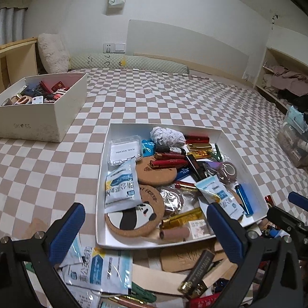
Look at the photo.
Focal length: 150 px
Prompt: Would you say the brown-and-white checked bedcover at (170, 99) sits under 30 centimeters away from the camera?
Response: No

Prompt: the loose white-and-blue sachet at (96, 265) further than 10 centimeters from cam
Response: Yes

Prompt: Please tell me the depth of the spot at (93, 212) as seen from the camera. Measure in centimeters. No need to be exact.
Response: 22 centimeters

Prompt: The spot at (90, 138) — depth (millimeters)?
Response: 354 millimeters

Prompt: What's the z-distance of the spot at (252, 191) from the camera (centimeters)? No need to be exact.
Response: 27 centimeters

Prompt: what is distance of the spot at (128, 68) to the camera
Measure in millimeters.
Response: 882 millimeters

